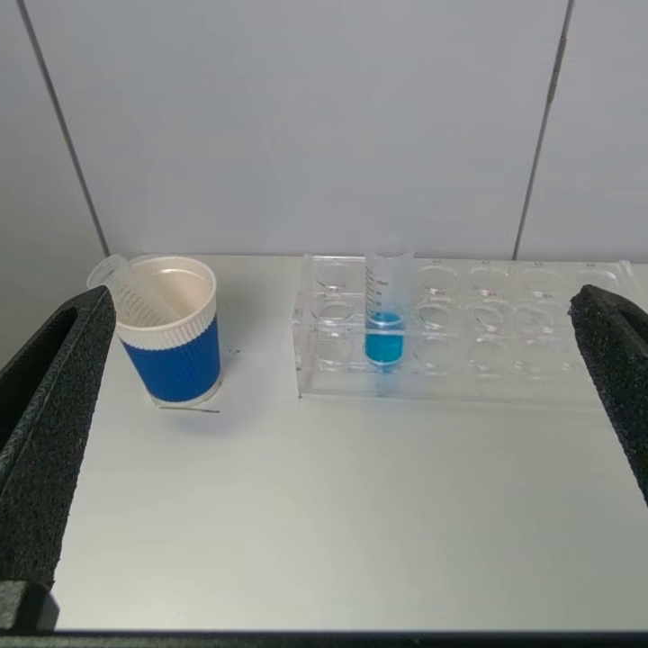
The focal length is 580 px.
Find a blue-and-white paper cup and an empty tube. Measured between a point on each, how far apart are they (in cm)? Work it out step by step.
Blue-and-white paper cup: at (172, 337), depth: about 39.6 cm
Empty tube: at (122, 279), depth: about 44.1 cm
Difference in the image plane: about 6.4 cm
Depth difference = 44.1 - 39.6 = 4.5 cm
Straight-line distance = sqrt(difference in the image plane^2 + depth difference^2) = sqrt(6.4^2 + 4.5^2) = 7.8 cm
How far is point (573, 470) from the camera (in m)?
0.394
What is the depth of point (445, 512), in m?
0.377
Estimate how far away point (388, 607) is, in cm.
33.4
